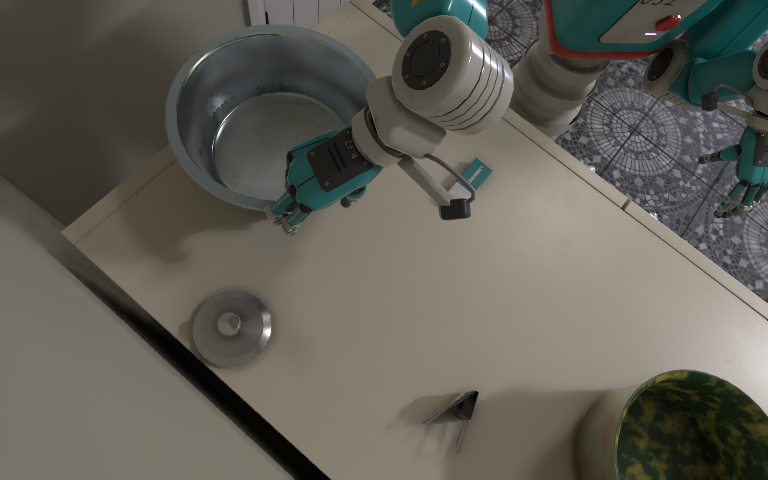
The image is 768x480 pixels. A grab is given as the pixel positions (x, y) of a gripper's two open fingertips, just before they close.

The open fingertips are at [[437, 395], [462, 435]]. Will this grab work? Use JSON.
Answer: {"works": true}

